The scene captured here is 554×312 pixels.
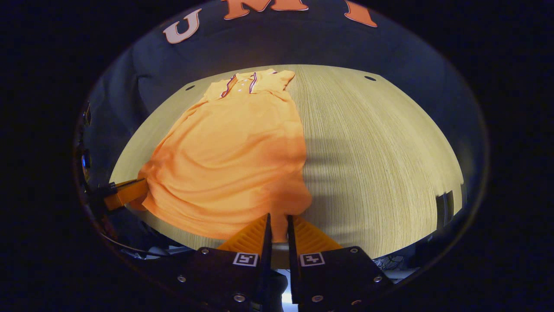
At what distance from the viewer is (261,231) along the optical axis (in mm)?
106

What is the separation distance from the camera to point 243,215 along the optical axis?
139mm

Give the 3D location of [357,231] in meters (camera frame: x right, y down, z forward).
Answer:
(0.087, 0.089, 0.115)

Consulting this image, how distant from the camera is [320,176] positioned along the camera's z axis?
162 mm

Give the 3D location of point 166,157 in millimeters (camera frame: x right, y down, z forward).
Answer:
(-206, -5, 196)

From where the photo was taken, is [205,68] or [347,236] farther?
[205,68]

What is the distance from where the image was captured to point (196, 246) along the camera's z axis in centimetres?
11.6

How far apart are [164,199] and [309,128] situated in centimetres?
26.1

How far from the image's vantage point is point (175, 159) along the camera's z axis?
0.194 metres

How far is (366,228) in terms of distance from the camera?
0.114 meters

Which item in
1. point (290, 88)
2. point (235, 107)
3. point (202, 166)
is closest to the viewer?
point (202, 166)

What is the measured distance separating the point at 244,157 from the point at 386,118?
0.298 metres

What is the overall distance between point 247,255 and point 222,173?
129mm

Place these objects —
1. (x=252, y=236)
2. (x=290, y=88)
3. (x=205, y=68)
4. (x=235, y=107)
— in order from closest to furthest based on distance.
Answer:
1. (x=252, y=236)
2. (x=235, y=107)
3. (x=290, y=88)
4. (x=205, y=68)

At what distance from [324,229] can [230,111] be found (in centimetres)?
28.2

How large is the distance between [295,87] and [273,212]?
1.100 feet

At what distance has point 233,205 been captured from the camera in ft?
0.480

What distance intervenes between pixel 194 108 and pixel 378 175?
40.9 cm

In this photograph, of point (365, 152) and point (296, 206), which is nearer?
point (296, 206)

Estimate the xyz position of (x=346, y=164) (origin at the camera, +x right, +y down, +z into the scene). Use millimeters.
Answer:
(90, 7, 167)

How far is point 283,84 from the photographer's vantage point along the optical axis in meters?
0.307

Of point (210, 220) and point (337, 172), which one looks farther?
point (337, 172)

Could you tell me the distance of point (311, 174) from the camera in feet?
0.538
